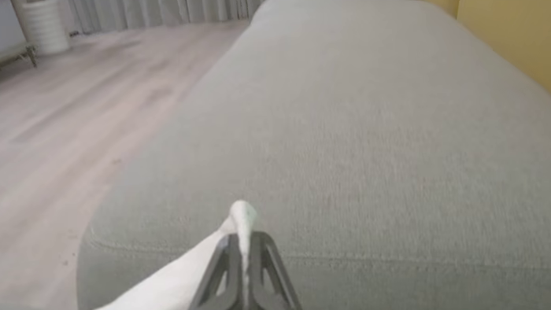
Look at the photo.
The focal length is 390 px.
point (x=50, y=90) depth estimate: 2.08 meters
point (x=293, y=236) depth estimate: 0.32 meters
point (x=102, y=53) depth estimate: 2.75 meters
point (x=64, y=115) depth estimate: 1.68 meters
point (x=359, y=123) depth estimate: 0.44 meters
